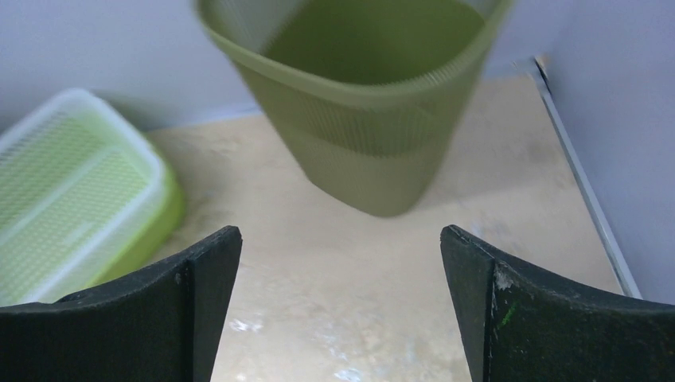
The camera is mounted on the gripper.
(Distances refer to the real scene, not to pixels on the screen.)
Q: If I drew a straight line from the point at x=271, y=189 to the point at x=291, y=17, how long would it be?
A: 246 mm
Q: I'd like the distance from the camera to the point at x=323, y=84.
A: 224 mm
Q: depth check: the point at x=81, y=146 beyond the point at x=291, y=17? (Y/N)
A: Y
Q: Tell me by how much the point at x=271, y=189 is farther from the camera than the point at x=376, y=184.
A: 159 mm
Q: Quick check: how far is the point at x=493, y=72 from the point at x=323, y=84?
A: 466 mm
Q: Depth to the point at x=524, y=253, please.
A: 453 mm
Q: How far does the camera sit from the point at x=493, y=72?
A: 580 mm
